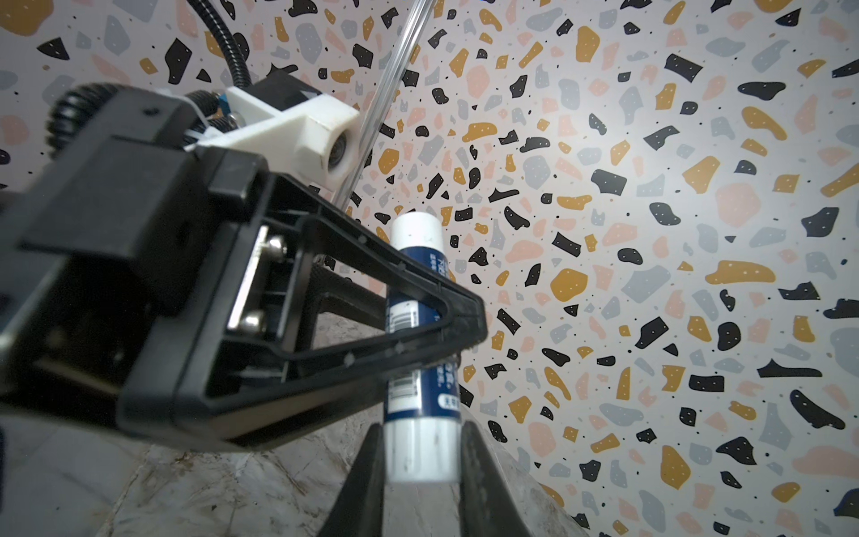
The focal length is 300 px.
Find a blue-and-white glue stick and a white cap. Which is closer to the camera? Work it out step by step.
Blue-and-white glue stick: at (422, 403), depth ≈ 8.9 cm
White cap: at (416, 230), depth ≈ 12.1 cm
Compare the depths: 8.9 < 12.1
Closer: blue-and-white glue stick
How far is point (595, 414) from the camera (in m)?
0.561
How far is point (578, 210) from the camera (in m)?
0.574
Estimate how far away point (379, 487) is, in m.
0.075
